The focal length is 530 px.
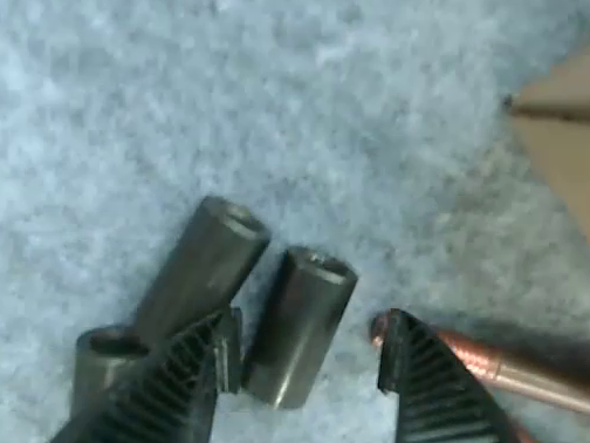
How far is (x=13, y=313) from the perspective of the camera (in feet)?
0.425

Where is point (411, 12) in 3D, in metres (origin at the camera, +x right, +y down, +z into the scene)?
(0.025, -0.044, 0.113)

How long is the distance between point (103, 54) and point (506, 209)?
0.097m

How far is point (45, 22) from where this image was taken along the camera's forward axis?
11.3 cm

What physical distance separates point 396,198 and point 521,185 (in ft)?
0.093

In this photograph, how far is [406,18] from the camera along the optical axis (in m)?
0.113

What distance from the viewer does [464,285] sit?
0.127 meters

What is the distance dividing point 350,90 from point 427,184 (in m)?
0.028

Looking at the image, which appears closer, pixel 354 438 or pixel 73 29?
pixel 73 29

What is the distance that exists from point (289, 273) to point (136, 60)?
0.188 feet

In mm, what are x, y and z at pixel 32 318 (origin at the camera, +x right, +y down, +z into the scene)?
(-65, 24, 130)

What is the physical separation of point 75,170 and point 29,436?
7.3cm

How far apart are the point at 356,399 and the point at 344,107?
7.3cm

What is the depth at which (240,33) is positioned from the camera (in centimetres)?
11.4

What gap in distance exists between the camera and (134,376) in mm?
96

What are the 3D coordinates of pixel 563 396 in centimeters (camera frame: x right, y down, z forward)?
(6.3, 4.1, 12.6)

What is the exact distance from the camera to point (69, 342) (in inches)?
5.17

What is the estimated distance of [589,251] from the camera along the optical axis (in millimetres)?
126

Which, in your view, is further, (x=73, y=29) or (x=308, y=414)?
(x=308, y=414)

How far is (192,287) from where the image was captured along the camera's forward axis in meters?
0.114

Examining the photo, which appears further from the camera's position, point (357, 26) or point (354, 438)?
point (354, 438)
